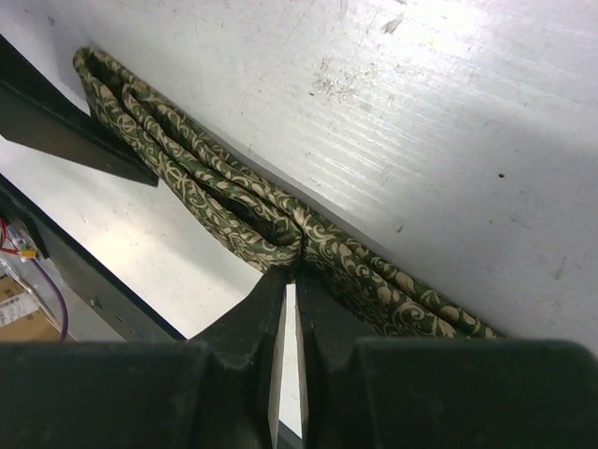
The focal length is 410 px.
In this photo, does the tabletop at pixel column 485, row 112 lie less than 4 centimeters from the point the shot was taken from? No.
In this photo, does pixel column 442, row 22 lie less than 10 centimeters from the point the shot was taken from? Yes.
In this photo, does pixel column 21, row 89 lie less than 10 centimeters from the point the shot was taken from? No.
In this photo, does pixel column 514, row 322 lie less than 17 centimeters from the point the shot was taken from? Yes.
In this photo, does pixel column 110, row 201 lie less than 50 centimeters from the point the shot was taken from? Yes.
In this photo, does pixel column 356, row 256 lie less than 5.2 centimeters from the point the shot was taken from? No.
